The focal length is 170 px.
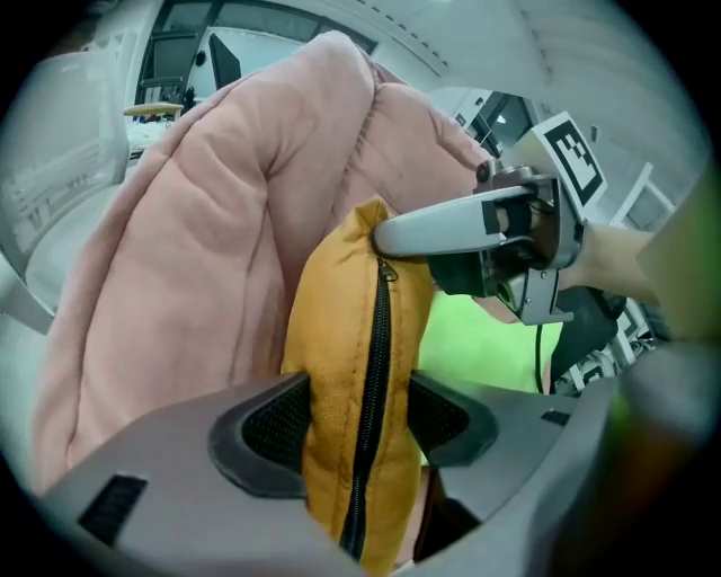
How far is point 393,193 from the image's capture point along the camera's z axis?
0.250 meters

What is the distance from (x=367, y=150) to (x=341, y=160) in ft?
0.146

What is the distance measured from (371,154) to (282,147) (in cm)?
14.6

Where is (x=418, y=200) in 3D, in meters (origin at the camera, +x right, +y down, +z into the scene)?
(0.105, -0.154, 0.257)

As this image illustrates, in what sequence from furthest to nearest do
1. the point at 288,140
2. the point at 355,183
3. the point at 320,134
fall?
the point at 355,183
the point at 320,134
the point at 288,140

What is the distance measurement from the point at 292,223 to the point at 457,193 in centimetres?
28.3

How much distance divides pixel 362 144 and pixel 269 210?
175mm

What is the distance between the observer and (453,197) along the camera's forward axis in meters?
0.256

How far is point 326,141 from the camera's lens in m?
0.166

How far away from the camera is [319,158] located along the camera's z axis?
0.553 feet

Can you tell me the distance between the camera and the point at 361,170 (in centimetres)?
22.3

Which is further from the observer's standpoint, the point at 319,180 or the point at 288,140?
the point at 319,180

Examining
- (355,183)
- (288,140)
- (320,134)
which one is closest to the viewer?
(288,140)

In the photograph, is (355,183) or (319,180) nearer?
(319,180)

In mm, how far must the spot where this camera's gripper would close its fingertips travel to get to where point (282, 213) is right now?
169

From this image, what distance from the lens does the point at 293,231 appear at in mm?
180

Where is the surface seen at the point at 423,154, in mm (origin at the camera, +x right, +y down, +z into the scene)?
(106, -216, 216)

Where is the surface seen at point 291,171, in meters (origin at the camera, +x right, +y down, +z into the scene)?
(-0.066, -0.122, 0.146)

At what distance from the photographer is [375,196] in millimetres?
247

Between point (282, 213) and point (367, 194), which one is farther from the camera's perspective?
point (367, 194)

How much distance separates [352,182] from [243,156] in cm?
16.1

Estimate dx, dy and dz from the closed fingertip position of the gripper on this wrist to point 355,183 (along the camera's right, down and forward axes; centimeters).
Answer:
(-0.9, -21.6, 11.9)

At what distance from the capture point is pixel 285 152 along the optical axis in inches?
5.09

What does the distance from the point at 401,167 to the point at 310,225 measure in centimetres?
17.3

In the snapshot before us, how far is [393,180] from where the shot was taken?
23.7 centimetres
